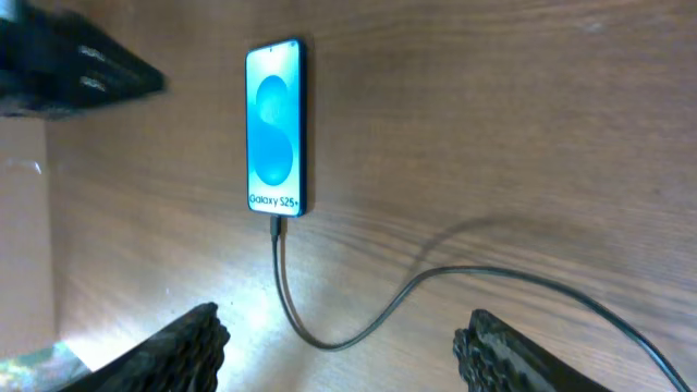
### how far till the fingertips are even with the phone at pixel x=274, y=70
Something like 276mm.

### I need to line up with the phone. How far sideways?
My estimate is 68mm left.

